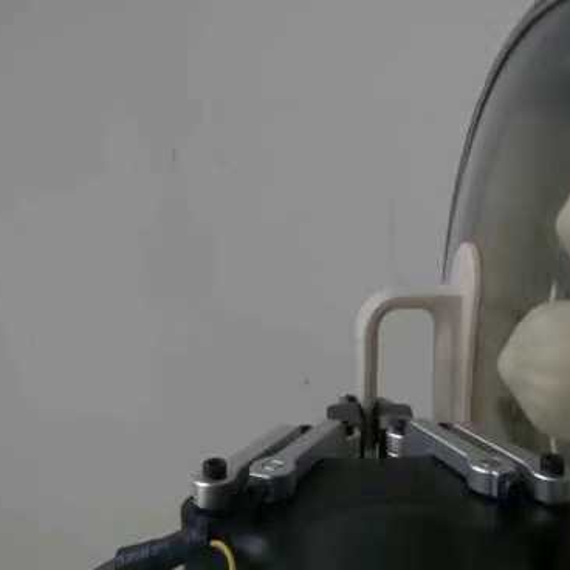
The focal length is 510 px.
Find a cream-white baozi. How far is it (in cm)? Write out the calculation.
Location: (558, 361)
Edges: (559, 301), (559, 437)
Span in the image = 437 − 301 = 136 px
True span ≈ 7.2 cm
Depth = focal length × true span ÷ span in the image = 510 × 7.2 ÷ 136 = 27.0 cm
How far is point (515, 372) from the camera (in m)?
0.274
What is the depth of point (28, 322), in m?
0.513
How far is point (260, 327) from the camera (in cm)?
51.5
